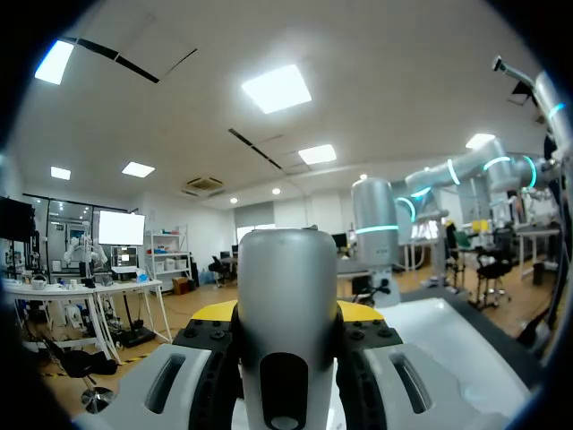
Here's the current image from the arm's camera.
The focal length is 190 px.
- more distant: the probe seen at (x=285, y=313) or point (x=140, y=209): Point (x=140, y=209)
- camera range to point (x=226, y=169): 357 cm
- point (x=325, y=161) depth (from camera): 370 cm
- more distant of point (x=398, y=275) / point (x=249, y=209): Point (x=249, y=209)
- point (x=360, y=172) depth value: 411 cm
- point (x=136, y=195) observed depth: 386 cm
